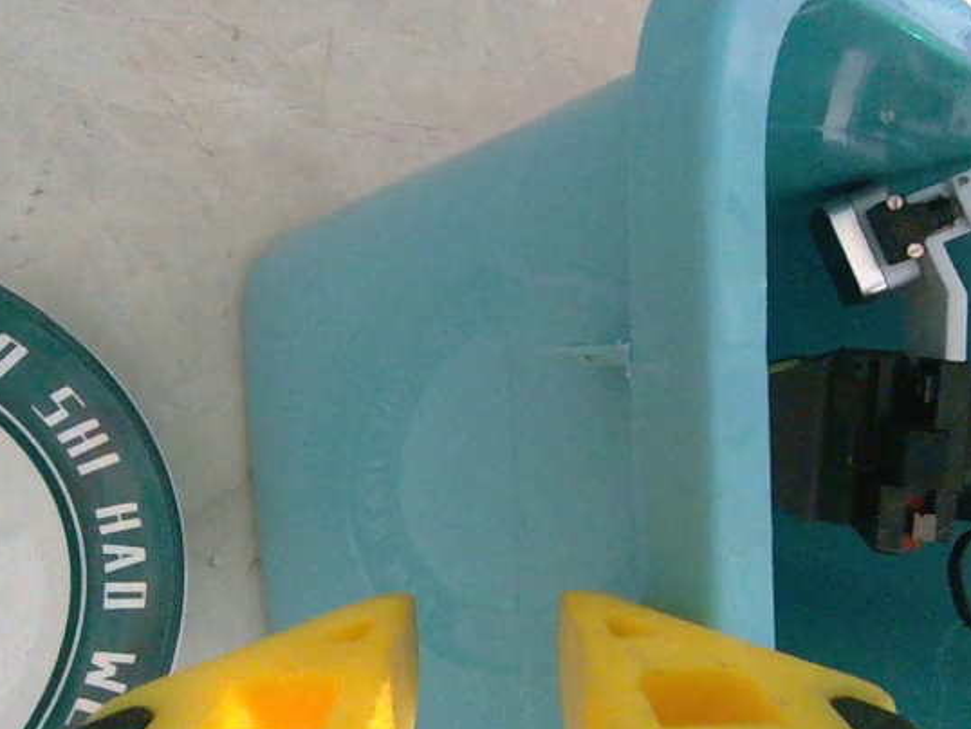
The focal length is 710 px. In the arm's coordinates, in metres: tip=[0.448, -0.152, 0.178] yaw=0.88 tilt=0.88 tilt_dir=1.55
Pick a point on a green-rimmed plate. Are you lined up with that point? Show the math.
Green-rimmed plate: at (47, 529)
Spot straight below the gripper: (130, 508)
Gap right in the picture ≈ -0.018 m
Gap up in the picture ≈ -0.005 m
Picture right, in the arm's axes = (cos(yaw), sin(yaw)) = (cos(0.88), sin(0.88)) = (0.637, 0.771)
Picture up, in the arm's axes = (-sin(yaw), cos(yaw)) = (-0.771, 0.637)
Move = gap right · picture right + gap up · picture up = -0.018 · (0.637, 0.771) + (-0.005) · (-0.771, 0.637) = (-0.008, -0.017) m
Goal = tip + move = (0.448, -0.152) + (-0.008, -0.017) = (0.440, -0.169) m
Length of the move = √((-0.008)² + (-0.017)²) = 0.019 m
Lined up (within 0.02 m)? 0.019 < 0.02, so yes
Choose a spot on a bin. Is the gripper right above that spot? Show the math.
Bin: at (509, 354)
Spot straight below the gripper: (130, 508)
Gap right in the picture ≈ 0.031 m
Gap up in the picture ≈ 0.039 m
Picture right, in the arm's axes = (cos(yaw), sin(yaw)) = (cos(0.88), sin(0.88)) = (0.637, 0.771)
Picture up, in the arm's axes = (-sin(yaw), cos(yaw)) = (-0.771, 0.637)
Move = gap right · picture right + gap up · picture up = 0.031 · (0.637, 0.771) + 0.039 · (-0.771, 0.637) = (-0.010, 0.049) m
Goal = tip + move = (0.448, -0.152) + (-0.010, 0.049) = (0.438, -0.103) m
Length of the move = √((-0.010)² + 0.049²) = 0.050 m
Lined up (within 0.02 m)? 0.050 ≥ 0.02, so no
